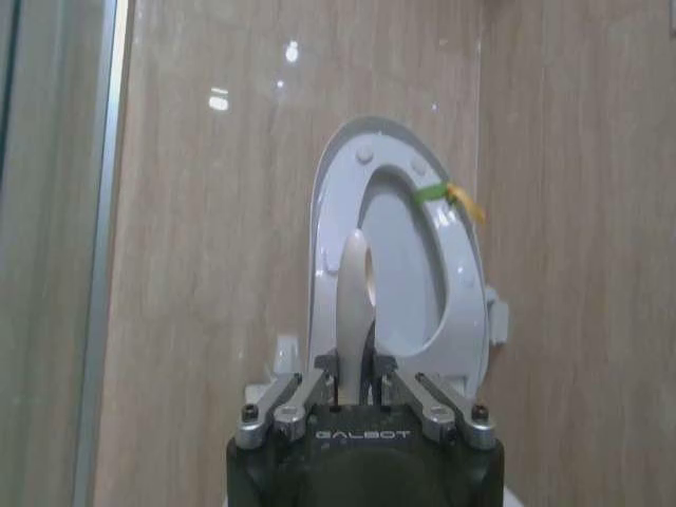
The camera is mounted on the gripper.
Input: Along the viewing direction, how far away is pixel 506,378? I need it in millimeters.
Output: approx. 1004 mm
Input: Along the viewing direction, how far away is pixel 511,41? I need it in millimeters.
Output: approx. 1089 mm
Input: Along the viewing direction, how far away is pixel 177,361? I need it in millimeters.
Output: approx. 835 mm
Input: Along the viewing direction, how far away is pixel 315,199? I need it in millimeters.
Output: approx. 677 mm
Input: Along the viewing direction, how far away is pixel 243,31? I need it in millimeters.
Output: approx. 947 mm
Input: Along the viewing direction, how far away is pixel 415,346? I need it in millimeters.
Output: approx. 714 mm
